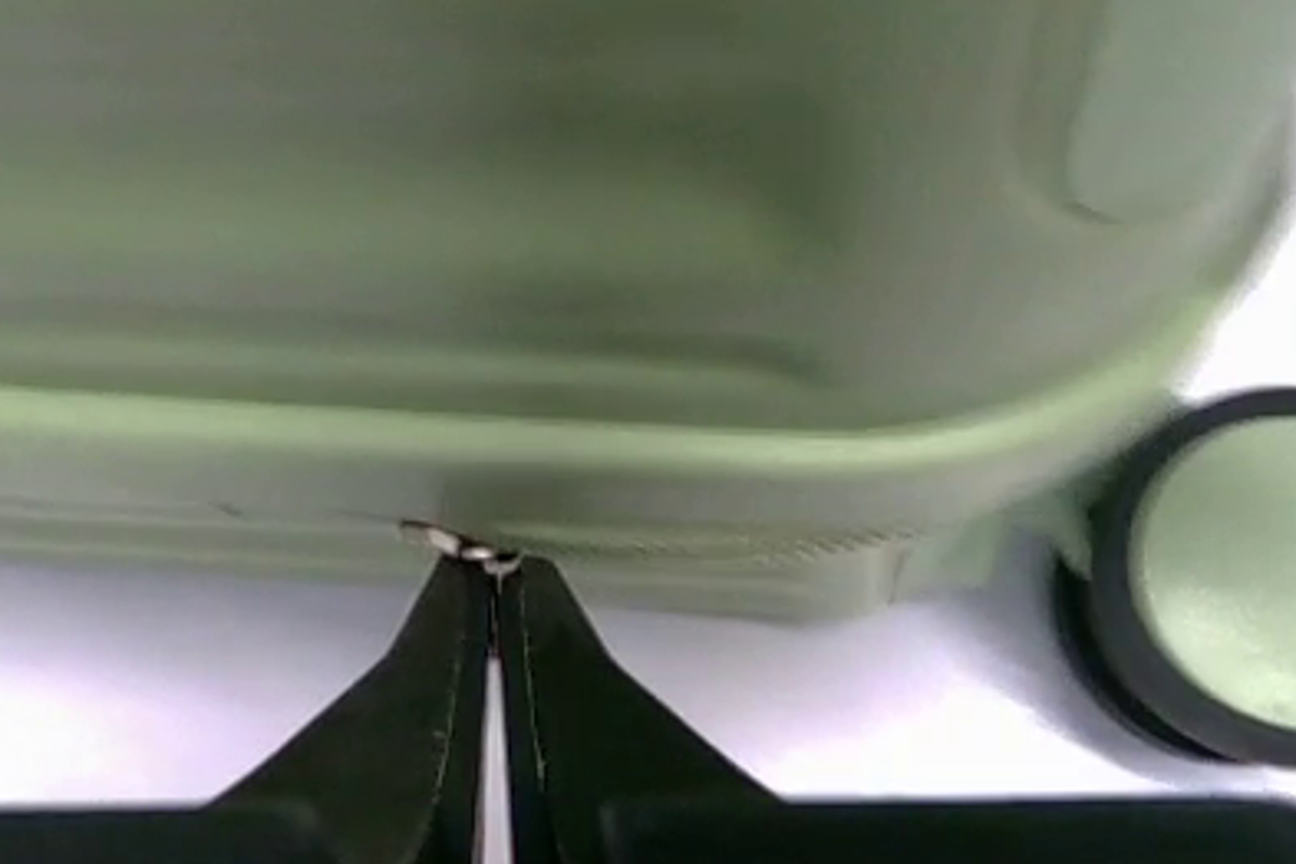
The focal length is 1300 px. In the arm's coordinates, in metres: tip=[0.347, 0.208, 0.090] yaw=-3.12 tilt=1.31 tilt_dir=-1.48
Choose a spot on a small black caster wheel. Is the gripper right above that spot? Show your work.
Small black caster wheel: pixel (1294, 598)
Going straight down, the gripper lands at: (497, 587)
Error right in the image: about 0.101 m
Error up in the image: about 0.007 m
Image right, in the arm's axes = (cos(yaw), sin(yaw)) = (cos(-3.12), sin(-3.12)) = (-1.000, -0.022)
Image up, in the arm's axes = (-sin(yaw), cos(yaw)) = (0.022, -1.000)
Move = error right * image right + error up * image up = 0.101 * (-1.000, -0.022) + 0.007 * (0.022, -1.000) = (-0.101, -0.009) m
New position = tip + move = (0.347, 0.208) + (-0.101, -0.009) = (0.246, 0.199) m
Distance to move = sqrt((-0.101)^2 + (-0.009)^2) = 0.101 m
Lined up (within 0.02 m)? 0.101 >= 0.02, so no
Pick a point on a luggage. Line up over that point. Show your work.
Luggage: pixel (634, 87)
Going straight down, the gripper lands at: (497, 587)
Error right in the image: about 0.029 m
Error up in the image: about 0.003 m
Image right, in the arm's axes = (cos(yaw), sin(yaw)) = (cos(-3.12), sin(-3.12)) = (-1.000, -0.022)
Image up, in the arm's axes = (-sin(yaw), cos(yaw)) = (0.022, -1.000)
Move = error right * image right + error up * image up = 0.029 * (-1.000, -0.022) + 0.003 * (0.022, -1.000) = (-0.029, -0.004) m
New position = tip + move = (0.347, 0.208) + (-0.029, -0.004) = (0.318, 0.204) m
Distance to move = sqrt((-0.029)^2 + (-0.004)^2) = 0.029 m
Lined up before the move (within 0.02 m)? 0.029 >= 0.02, so no
